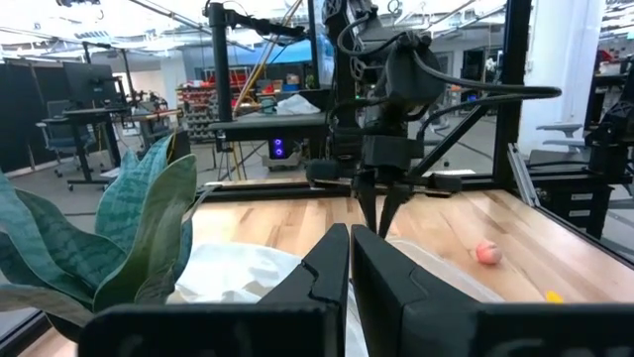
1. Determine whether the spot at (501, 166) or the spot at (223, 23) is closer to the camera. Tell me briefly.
That's the spot at (501, 166).
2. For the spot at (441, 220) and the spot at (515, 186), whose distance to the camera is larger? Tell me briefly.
The spot at (515, 186) is more distant.
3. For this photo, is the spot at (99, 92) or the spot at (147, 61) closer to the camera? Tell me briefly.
The spot at (99, 92), I think.
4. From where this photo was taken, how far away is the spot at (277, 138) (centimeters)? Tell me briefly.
110.1 cm, roughly.
